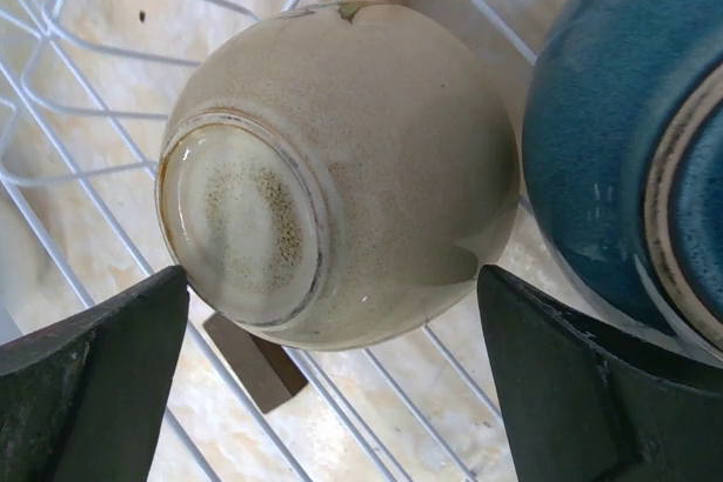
Question: Of the dark teal bowl at 684,124 and the beige bowl at 337,182, which sits deeper in the scene?
Answer: The beige bowl.

Question: Am I right that the beige bowl at 337,182 is wider than 200 millimeters? Write 1 for yes and 0 for no.
Answer: 0

